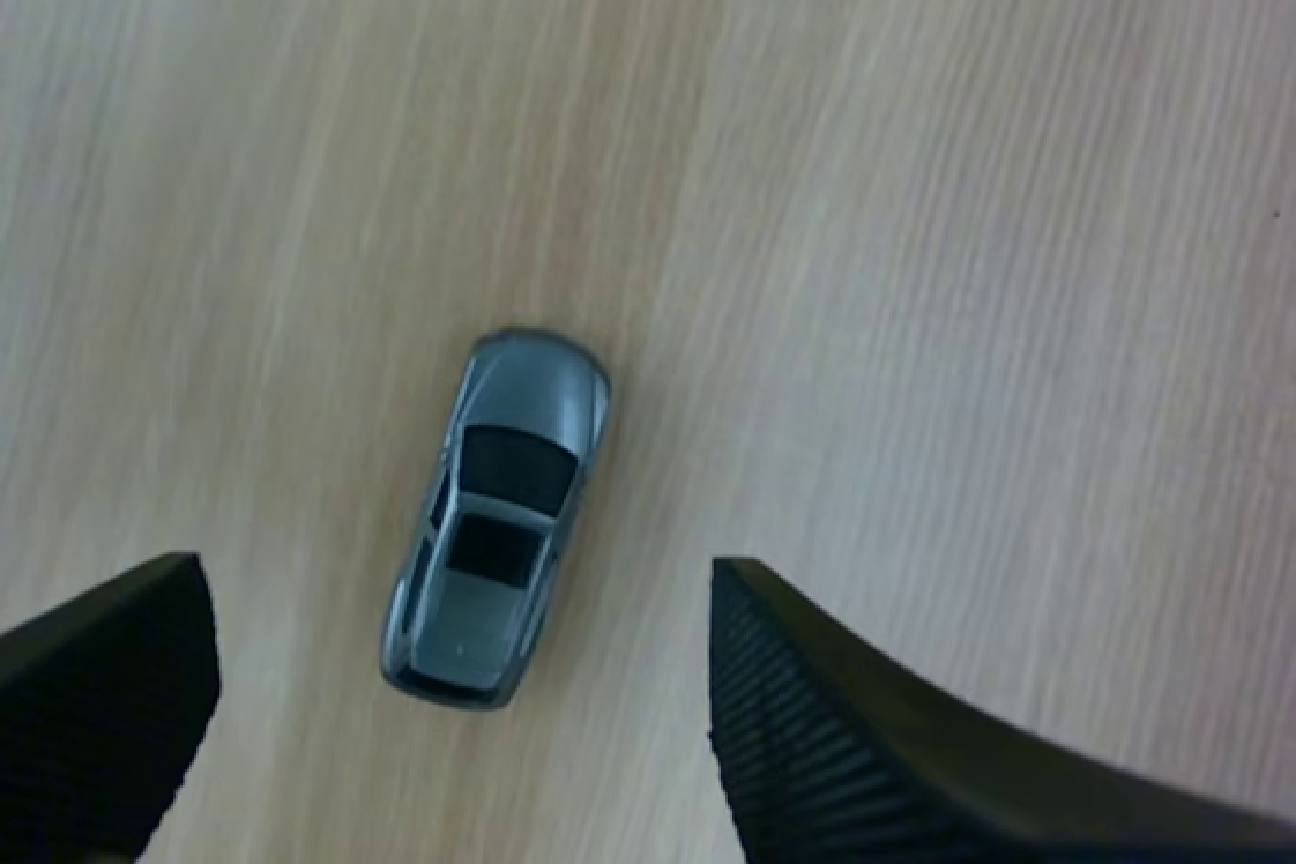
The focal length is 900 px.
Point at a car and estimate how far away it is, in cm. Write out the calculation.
Pixel: (472, 592)
Endpoints: (438, 700), (554, 335)
Apparent size = sqrt((554 - 438)**2 + (700 - 335)**2) = 383 px
Physical size ~ 6.6 cm
Depth = focal length * physical size / apparent size = 900 * 6.6 / 383 = 15.5 cm
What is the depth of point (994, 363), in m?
0.173
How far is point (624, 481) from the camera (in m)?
0.171
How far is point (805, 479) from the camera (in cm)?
17.3
